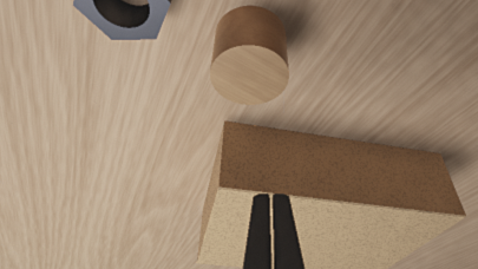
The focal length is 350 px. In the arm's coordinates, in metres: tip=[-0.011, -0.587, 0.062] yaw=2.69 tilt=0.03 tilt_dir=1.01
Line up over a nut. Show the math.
Nut: at (110, 6)
Going straight down, the gripper lands at: (268, 97)
Gap right in the picture ≈ -0.064 m
Gap up in the picture ≈ 0.032 m
Picture right, in the arm's axes = (cos(yaw), sin(yaw)) = (cos(2.69), sin(2.69)) = (-0.900, 0.436)
Picture up, in the arm's axes = (-sin(yaw), cos(yaw)) = (-0.436, -0.900)
Move = gap right × picture right + gap up × picture up = -0.064 × (-0.900, 0.436) + 0.032 × (-0.436, -0.900) = (0.044, -0.057) m
Target = tip + move = (-0.011, -0.587) + (0.044, -0.057) = (0.033, -0.644) m
Length of the move = √(0.044² + (-0.057)²) = 0.072 m
Lined up to begin with (within 0.02 m)? 0.072 ≥ 0.02, so no
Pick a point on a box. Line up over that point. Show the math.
Box: at (331, 198)
Going straight down, the gripper lands at: (268, 97)
Gap right in the picture ≈ 0.035 m
Gap up in the picture ≈ -0.061 m
Picture right, in the arm's axes = (cos(yaw), sin(yaw)) = (cos(2.69), sin(2.69)) = (-0.900, 0.436)
Picture up, in the arm's axes = (-sin(yaw), cos(yaw)) = (-0.436, -0.900)
Move = gap right × picture right + gap up × picture up = 0.035 × (-0.900, 0.436) + (-0.061) × (-0.436, -0.900) = (-0.005, 0.070) m
Target = tip + move = (-0.011, -0.587) + (-0.005, 0.070) = (-0.016, -0.517) m
Length of the move = √((-0.005)² + 0.070²) = 0.070 m
Lined up to begin with (within 0.02 m)? 0.070 ≥ 0.02, so no
